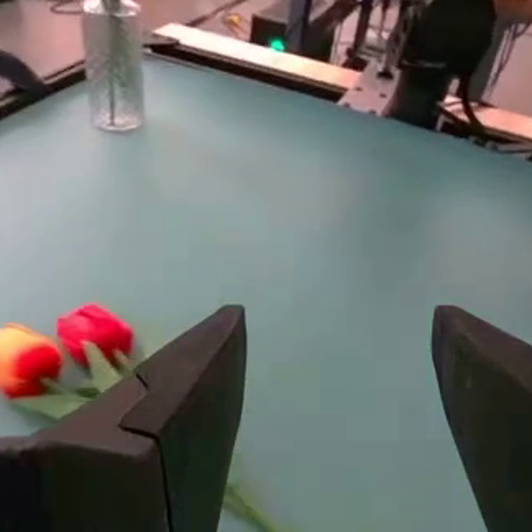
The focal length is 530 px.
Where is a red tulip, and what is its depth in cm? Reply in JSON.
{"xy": [91, 325], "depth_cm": 30.5}
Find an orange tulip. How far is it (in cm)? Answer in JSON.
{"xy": [18, 353], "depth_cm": 27.8}
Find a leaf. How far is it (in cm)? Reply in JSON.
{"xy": [99, 370], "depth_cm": 28.6}
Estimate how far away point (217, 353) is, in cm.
8.0
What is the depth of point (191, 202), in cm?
44.5
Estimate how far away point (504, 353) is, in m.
0.08
